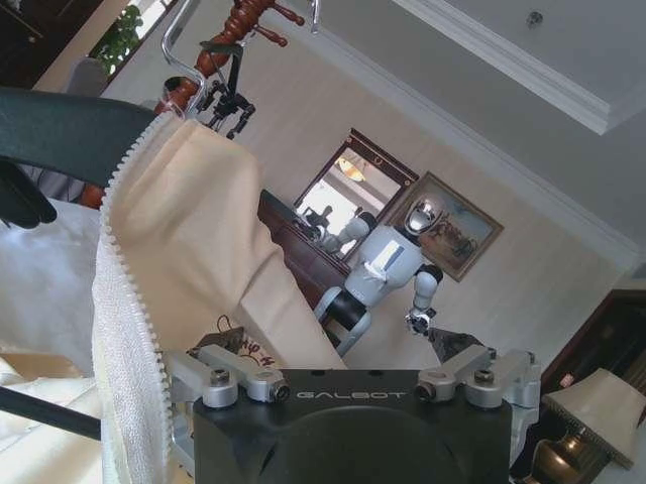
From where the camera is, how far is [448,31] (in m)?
2.589

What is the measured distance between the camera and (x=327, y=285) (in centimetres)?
307.6

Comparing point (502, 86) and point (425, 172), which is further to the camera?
point (425, 172)

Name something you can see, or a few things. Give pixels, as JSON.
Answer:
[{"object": "white toothed zipper", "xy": [125, 303]}]

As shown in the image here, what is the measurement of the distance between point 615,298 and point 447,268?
127.1 cm

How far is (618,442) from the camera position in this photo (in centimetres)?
178.9

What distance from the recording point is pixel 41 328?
0.483 m

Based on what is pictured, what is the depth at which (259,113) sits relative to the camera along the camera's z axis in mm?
3786

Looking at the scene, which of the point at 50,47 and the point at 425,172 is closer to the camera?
the point at 425,172

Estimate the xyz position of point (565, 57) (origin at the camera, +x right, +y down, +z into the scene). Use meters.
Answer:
(1.432, -1.079, 2.265)

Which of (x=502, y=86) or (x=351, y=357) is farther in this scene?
(x=351, y=357)

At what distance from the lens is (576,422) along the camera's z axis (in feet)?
6.159

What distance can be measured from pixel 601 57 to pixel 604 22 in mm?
227

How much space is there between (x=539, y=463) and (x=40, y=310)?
90.90 inches

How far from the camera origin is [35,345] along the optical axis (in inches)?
17.99

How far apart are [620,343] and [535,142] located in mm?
1674

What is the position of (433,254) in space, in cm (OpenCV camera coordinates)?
(99.7, 9.2, 341.9)

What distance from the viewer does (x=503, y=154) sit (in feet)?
11.167
